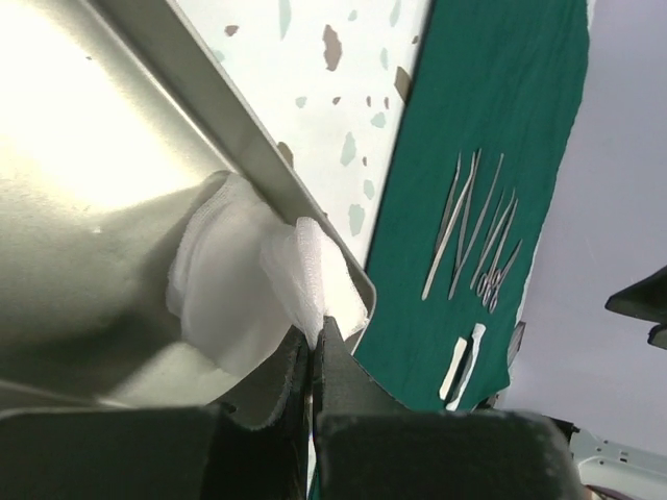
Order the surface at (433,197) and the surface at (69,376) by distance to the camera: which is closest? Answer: surface at (69,376)
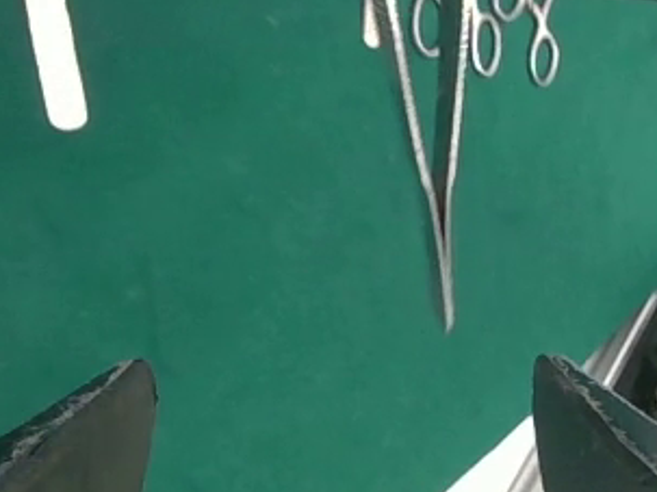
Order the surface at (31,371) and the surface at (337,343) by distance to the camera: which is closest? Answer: surface at (31,371)
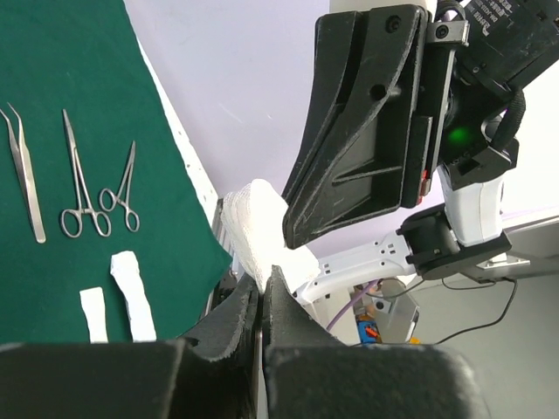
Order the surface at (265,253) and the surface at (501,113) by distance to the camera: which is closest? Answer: surface at (265,253)
